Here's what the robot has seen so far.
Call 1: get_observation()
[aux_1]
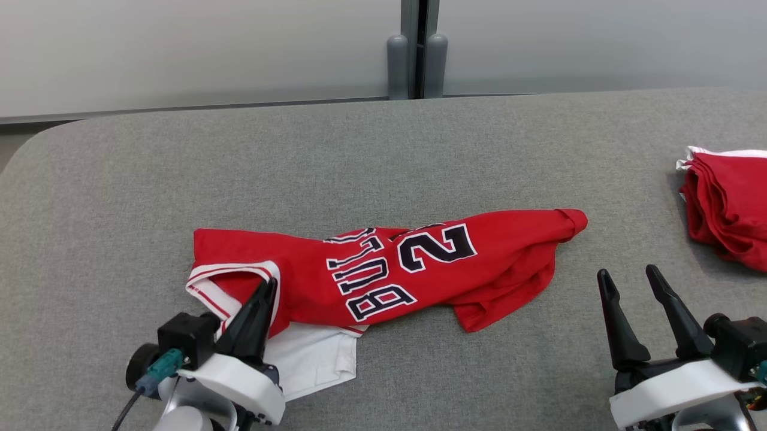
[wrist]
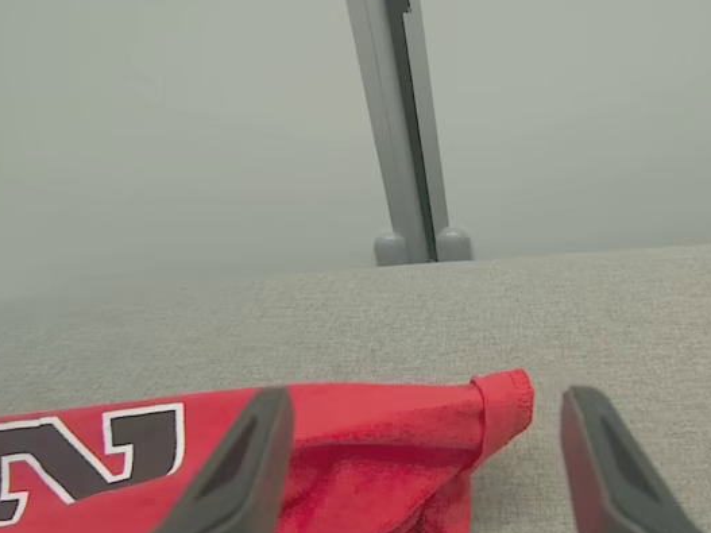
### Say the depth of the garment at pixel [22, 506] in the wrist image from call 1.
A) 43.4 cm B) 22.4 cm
B)

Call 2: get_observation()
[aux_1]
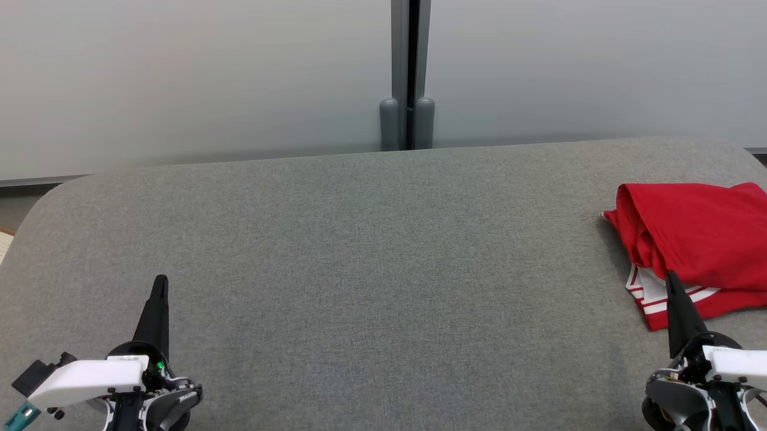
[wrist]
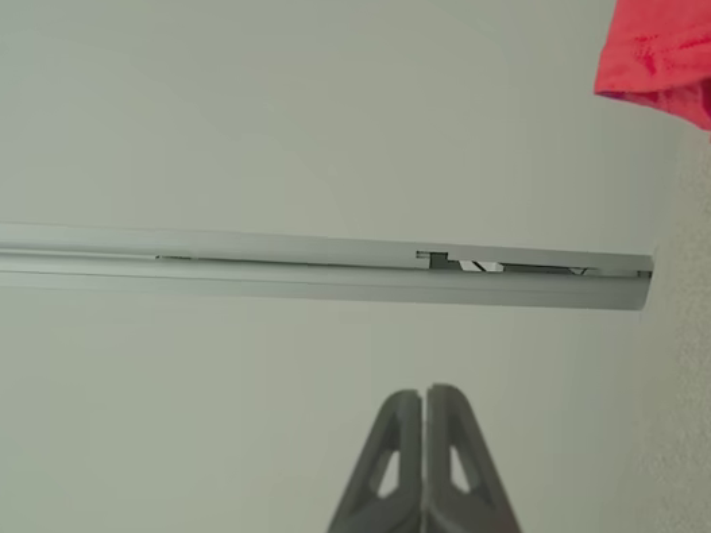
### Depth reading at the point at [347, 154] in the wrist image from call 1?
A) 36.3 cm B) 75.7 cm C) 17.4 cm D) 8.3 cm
B)

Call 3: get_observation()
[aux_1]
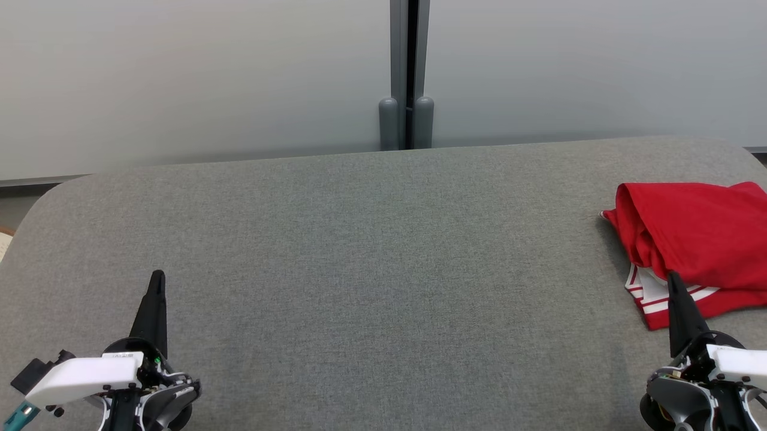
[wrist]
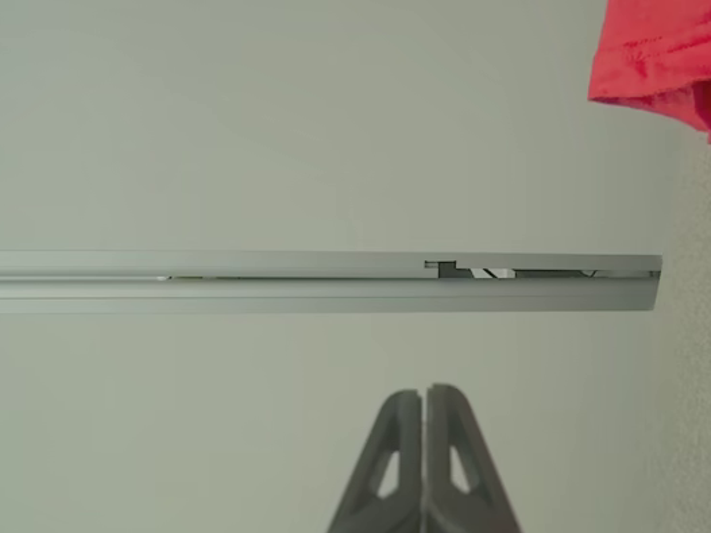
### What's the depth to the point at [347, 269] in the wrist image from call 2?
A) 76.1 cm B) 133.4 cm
A)

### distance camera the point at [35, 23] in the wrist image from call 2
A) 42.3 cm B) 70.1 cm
B)

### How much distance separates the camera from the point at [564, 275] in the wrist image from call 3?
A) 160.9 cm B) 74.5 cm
B)

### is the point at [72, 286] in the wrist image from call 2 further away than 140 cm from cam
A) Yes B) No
B)

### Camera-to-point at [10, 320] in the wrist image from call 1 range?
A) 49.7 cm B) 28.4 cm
A)

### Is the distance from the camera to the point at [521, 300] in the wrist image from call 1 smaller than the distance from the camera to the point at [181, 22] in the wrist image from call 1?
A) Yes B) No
A)

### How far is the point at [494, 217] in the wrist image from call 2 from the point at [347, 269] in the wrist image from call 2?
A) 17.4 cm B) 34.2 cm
A)

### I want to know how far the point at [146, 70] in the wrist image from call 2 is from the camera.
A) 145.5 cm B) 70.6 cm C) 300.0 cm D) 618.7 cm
B)

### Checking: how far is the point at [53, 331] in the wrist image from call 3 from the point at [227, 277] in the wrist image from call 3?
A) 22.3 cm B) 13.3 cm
A)

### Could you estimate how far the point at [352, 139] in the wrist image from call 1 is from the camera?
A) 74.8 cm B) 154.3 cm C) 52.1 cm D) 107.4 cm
A)

